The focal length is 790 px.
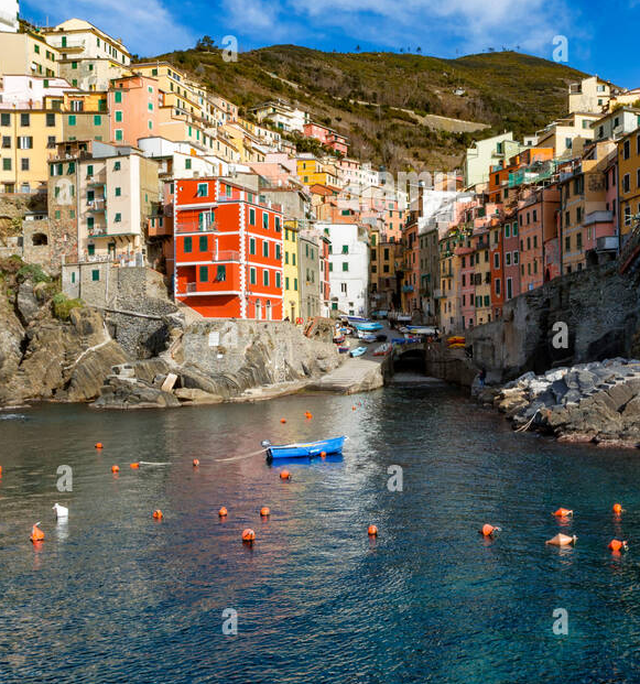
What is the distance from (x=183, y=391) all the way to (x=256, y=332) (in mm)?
8002

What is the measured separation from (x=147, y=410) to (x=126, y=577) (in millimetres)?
38648

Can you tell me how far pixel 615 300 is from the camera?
169 ft

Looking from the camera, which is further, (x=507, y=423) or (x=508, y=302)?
(x=508, y=302)

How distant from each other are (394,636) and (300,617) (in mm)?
2463

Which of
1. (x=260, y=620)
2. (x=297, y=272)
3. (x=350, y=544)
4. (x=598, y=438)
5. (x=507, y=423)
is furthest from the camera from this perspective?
(x=297, y=272)

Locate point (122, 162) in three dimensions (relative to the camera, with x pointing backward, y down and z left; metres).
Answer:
(-70.52, -16.18, 17.37)

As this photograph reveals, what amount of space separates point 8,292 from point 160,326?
14958 mm

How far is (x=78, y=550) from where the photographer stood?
25868 millimetres

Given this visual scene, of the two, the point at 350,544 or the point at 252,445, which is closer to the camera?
the point at 350,544

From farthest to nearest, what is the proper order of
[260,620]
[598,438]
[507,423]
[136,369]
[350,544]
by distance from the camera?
[136,369] > [507,423] > [598,438] > [350,544] > [260,620]

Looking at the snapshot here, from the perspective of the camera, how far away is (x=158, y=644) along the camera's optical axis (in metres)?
18.4

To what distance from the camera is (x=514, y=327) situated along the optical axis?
6357 cm

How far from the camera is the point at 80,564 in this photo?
80.0 ft

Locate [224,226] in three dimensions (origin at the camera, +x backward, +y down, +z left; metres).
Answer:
(-68.33, -10.20, 8.13)

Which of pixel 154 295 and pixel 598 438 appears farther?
pixel 154 295

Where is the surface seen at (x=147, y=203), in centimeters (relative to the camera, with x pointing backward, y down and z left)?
(-7145, -1270, 1535)

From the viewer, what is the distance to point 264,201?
242 feet

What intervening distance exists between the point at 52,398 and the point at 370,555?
50194 millimetres

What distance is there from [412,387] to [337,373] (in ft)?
23.8

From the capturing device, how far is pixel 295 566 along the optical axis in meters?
23.1

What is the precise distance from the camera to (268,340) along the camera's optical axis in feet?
225

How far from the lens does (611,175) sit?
56.7m
